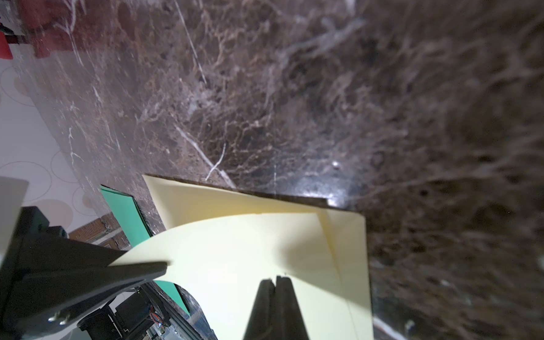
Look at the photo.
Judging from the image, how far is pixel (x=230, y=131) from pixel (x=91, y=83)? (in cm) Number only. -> 18.3
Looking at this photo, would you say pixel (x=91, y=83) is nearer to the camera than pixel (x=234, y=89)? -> no
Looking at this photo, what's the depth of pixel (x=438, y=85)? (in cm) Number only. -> 4.4
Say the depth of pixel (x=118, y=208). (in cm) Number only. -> 33.6
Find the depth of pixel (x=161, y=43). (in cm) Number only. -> 10.2
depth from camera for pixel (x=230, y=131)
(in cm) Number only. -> 9.4
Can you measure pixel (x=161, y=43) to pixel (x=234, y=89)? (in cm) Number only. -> 5.2
